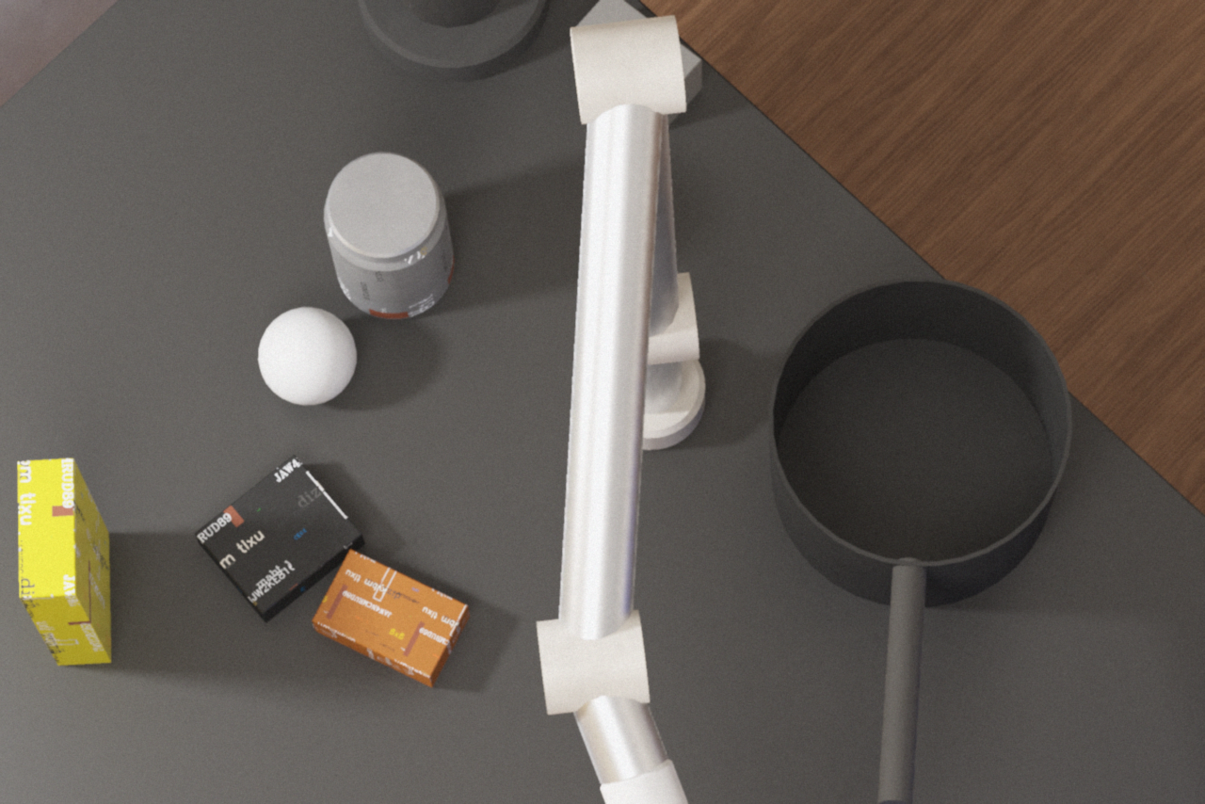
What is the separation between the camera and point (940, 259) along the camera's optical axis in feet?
12.381

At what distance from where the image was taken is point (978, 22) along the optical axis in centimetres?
383.9

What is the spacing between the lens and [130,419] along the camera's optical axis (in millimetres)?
3073

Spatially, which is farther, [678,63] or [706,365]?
[706,365]

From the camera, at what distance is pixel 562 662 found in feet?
8.713

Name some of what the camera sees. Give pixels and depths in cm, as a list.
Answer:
- ball (307,356): 301.5 cm
- jar (389,235): 297.5 cm

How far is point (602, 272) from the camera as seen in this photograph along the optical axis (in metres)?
2.626

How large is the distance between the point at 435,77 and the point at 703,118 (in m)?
0.190

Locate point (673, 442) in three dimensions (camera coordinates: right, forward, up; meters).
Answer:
(0.049, 3.046, -0.027)

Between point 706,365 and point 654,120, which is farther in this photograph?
point 706,365

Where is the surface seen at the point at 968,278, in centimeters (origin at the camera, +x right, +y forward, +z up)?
(30.9, 376.8, 10.5)

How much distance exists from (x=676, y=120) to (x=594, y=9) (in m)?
0.100

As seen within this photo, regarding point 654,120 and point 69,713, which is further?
point 69,713

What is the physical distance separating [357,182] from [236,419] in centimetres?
20.0

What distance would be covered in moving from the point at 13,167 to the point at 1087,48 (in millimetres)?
1092

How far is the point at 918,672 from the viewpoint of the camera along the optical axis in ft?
9.440

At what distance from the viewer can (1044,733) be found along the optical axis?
2.989m

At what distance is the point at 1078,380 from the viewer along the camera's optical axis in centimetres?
373.8
